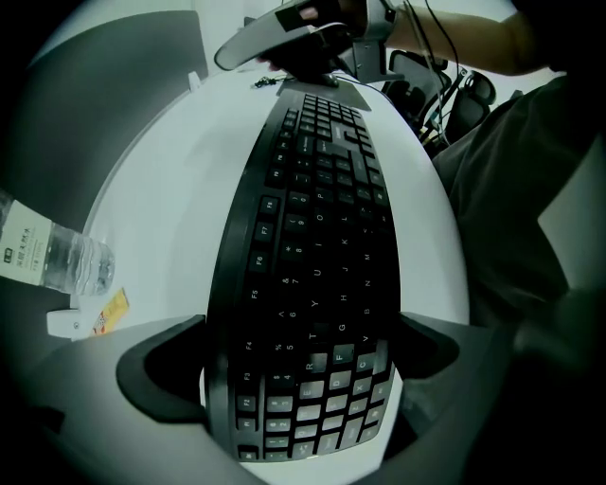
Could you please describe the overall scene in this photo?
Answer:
A black keyboard lies on a white table, with the jaws of a gripper visible on either side of its near end. A clear plastic bottle and a small white and yellow item are at the left, while a person's arm and dark clothing appear at the right. Dark chairs and cables can be seen in the background.
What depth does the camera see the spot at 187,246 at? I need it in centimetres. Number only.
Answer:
11.2
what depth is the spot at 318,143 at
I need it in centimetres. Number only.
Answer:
13.8
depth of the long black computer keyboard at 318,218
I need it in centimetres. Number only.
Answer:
11.9
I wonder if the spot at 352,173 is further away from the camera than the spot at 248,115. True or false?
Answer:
false
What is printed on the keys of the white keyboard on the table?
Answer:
The keyboard is black rather than white, and its keys bear letters, numbers and symbols.
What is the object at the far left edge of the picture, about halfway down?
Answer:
It is a clear plastic bottle with a pale label.
